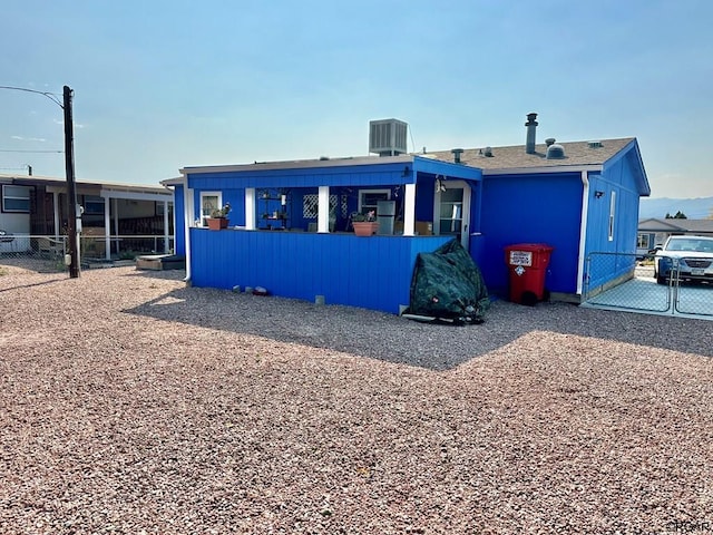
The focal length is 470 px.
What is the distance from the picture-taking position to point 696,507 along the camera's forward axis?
2.52m

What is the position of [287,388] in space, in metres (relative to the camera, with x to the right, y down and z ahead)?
(-0.62, 1.10, 4.28)

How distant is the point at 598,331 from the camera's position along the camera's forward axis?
22.9 feet

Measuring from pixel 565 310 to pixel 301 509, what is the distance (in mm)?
7476

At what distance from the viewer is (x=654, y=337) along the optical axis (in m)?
6.66

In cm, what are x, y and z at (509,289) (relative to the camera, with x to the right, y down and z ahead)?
(309, 44, 948)

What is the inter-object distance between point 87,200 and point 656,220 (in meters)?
53.9

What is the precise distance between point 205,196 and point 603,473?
46.2 ft

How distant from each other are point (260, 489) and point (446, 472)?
111 centimetres

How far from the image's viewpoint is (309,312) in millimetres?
7938

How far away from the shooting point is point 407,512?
2.46 meters

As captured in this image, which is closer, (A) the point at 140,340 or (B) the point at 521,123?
(A) the point at 140,340

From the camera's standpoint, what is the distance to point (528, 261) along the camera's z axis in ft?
29.7

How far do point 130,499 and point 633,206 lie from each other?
15.1 m

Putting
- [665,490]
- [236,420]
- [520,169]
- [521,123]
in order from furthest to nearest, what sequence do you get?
1. [521,123]
2. [520,169]
3. [236,420]
4. [665,490]

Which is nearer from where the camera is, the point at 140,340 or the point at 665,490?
the point at 665,490

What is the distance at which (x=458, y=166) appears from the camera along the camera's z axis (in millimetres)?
8977

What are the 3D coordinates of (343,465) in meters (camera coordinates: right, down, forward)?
(-0.08, 1.23, 2.94)

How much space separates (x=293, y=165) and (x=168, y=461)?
686cm

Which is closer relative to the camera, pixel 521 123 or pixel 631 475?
pixel 631 475

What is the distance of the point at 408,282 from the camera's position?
779 cm

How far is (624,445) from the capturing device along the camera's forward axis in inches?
129

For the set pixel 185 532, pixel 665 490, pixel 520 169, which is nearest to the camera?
pixel 185 532
